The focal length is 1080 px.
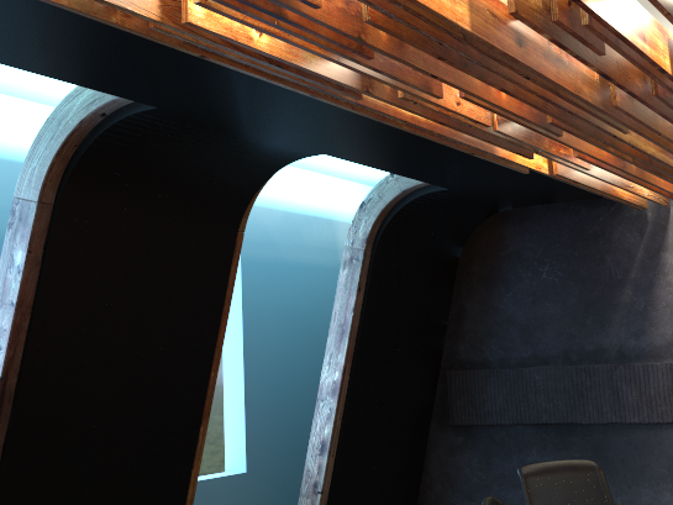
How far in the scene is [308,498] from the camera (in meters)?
8.24

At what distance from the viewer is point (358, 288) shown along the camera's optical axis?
8.15 metres

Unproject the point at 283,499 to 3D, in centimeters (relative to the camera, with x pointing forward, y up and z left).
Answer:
(904, -196, 43)

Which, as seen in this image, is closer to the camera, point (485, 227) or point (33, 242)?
point (33, 242)

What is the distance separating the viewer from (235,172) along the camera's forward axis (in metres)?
6.31

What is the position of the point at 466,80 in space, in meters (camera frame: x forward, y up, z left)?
(4.54, 0.72, -0.55)

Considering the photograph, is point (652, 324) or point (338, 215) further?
point (338, 215)

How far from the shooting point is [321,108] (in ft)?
17.2

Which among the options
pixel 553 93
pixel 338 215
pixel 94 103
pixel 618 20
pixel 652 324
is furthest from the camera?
pixel 338 215

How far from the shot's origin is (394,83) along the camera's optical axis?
4423 mm

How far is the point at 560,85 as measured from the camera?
4.53 m

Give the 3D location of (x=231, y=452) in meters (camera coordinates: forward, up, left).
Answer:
(8.71, -1.54, 0.82)

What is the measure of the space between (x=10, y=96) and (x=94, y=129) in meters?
1.75

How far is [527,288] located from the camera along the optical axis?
30.2ft

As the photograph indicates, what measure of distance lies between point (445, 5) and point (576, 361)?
5895 mm

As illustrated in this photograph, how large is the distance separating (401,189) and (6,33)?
4472 millimetres

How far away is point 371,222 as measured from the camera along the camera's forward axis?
8.12 meters

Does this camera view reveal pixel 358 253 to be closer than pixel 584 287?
Yes

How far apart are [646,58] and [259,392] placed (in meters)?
5.37

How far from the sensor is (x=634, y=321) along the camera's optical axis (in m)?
8.75

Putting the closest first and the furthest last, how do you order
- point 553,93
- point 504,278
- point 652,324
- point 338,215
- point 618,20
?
point 618,20, point 553,93, point 652,324, point 504,278, point 338,215

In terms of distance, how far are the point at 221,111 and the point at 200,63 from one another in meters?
0.85

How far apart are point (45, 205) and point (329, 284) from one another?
486cm
